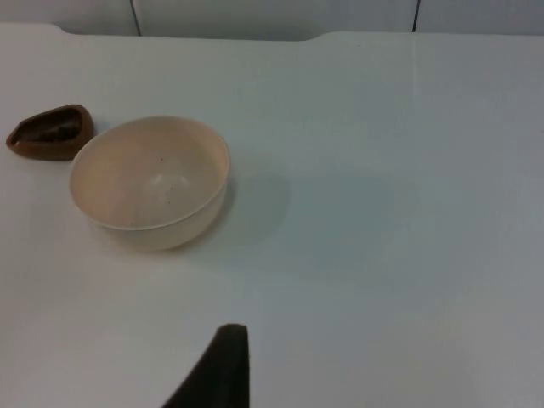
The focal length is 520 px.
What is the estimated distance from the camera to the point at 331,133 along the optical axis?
1.935 ft

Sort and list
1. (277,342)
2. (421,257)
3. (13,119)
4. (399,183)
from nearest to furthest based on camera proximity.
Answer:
(277,342) → (421,257) → (399,183) → (13,119)

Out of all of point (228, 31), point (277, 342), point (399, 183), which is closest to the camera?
point (277, 342)

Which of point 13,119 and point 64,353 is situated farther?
point 13,119

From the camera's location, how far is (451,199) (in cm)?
51.4

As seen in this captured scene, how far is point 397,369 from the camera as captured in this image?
40.2 cm

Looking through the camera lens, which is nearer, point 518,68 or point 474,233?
point 474,233

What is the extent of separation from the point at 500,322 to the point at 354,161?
221mm

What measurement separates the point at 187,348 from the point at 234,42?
0.465 m

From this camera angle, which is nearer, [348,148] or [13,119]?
[348,148]

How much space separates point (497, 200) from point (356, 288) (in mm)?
177

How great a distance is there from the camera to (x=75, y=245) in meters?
0.500

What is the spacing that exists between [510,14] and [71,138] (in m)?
0.575

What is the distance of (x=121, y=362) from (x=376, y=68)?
47.2cm

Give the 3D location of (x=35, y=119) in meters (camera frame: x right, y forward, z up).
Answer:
(-0.266, 0.590, 0.112)

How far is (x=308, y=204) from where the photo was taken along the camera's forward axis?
51.9 centimetres

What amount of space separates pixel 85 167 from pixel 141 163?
60 millimetres

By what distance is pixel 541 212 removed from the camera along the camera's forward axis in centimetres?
49.7

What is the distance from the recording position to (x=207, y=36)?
30.19 inches

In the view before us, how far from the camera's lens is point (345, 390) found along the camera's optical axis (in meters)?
0.393

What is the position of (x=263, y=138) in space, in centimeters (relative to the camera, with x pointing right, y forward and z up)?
(-0.9, 58.9, 9.1)

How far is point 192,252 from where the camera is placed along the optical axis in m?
0.487

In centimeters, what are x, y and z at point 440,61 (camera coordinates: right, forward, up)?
(21.8, 67.0, 20.2)
